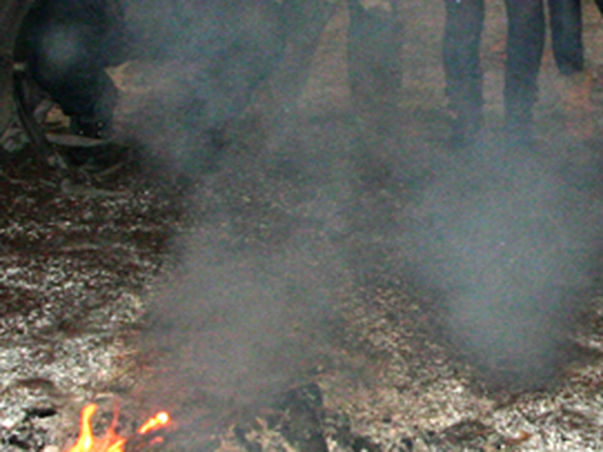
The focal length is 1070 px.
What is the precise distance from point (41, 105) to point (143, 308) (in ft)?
5.27

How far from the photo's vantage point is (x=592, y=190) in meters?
5.19

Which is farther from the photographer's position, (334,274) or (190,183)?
(190,183)

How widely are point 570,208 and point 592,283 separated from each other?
2.39ft

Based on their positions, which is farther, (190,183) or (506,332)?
(190,183)

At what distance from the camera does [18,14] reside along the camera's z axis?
212 inches

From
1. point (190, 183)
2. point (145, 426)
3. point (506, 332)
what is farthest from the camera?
point (190, 183)

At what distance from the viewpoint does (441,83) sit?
628 cm

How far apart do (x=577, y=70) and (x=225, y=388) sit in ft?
10.2

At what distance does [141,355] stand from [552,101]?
10.3ft

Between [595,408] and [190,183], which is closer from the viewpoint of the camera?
[595,408]

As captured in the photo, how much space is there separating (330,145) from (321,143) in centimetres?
5

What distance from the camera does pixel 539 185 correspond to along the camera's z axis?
5257mm

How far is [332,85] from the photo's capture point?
620cm

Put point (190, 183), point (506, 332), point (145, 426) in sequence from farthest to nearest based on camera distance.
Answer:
1. point (190, 183)
2. point (506, 332)
3. point (145, 426)

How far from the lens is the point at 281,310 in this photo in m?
4.21

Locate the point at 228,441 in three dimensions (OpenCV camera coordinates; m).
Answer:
(-0.21, 0.64, 3.31)

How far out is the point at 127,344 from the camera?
4022 millimetres

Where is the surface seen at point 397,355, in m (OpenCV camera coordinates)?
(0.35, 0.47, 3.92)

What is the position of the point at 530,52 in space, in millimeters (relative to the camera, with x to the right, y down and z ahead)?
(1216, -924, 5570)

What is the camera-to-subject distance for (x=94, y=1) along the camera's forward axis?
17.1 ft

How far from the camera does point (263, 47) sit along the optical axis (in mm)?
5632

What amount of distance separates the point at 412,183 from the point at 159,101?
61.6 inches
